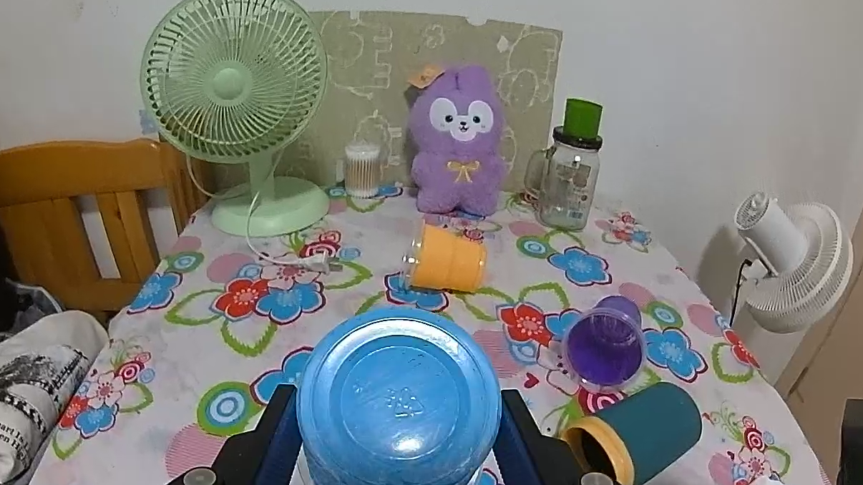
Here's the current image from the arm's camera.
> Give your best guess for how wide the purple plush toy is. Use centimeters. Round it. Return JSON.
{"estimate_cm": 12}
